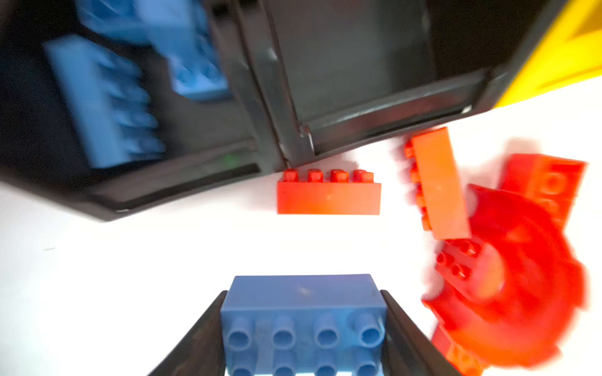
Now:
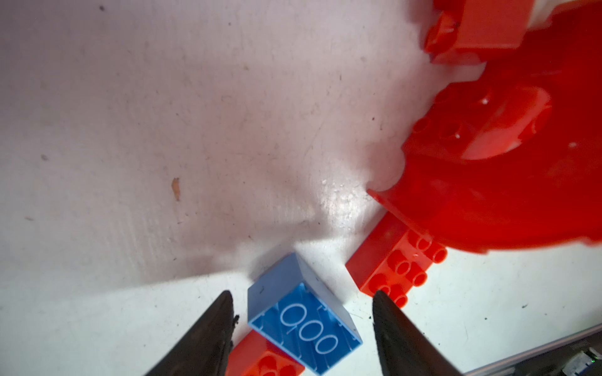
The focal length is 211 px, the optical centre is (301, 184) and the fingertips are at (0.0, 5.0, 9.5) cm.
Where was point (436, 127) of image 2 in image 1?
[449, 264]
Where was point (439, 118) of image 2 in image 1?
[449, 256]
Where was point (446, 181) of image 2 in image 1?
[466, 305]
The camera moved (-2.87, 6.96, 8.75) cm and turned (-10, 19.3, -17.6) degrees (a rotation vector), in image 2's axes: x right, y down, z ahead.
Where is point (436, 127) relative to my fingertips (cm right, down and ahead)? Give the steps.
Match in image 1: (449, 264)
Lens distortion: small, but non-square pixels can throw off triangulation
Depth ≈ 9.6 cm
Right of the camera = (x - centre x) * depth / focal length = (436 - 301) * 9.6 / 211 = 6.1 cm
Down from the camera = (y - centre y) * depth / focal length = (127 - 184) * 9.6 / 211 = -2.6 cm
Offset = (right, down, depth) - fingertips = (6.1, -2.6, 9.6) - (0.0, 5.0, 9.5) = (6.1, -7.6, 0.1) cm
Between the fingers? no
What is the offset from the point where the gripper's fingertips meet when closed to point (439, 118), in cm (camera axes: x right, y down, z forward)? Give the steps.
Match in image 1: (449, 256)
Lens distortion: small, but non-square pixels can throw off triangulation
Depth ≈ 9.8 cm
Right of the camera ≈ 6.4 cm
Down from the camera ≈ -2.9 cm
Offset = (right, down, depth) - fingertips = (6.4, -2.9, 9.8) - (0.0, 5.0, 9.5) = (6.4, -7.9, 0.3) cm
Between the fingers? no
